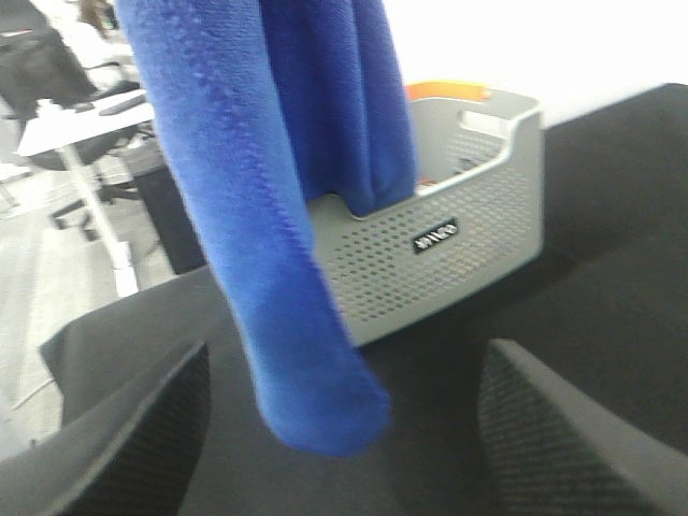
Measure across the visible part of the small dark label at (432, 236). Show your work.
Actual size ≈ 4.8 cm
Edge pixels: (413, 247), (457, 224)
Size in the image = √((457 − 413)² + (247 − 224)²) = 50 px
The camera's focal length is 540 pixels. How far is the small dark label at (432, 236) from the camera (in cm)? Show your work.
Distance = focal length × actual size / size in the image = 540 × 4.8 / 50 = 51.8 cm
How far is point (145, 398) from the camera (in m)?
0.089
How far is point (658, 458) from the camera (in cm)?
7.3
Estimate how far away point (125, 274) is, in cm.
203.6
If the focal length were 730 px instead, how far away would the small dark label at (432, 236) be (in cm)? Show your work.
Distance = focal length × actual size / size in the image = 730 × 4.8 / 50 = 70.1 cm
